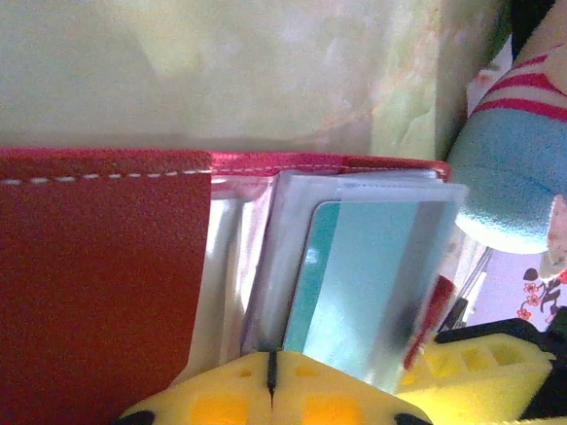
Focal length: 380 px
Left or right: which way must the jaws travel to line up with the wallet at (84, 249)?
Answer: Left.
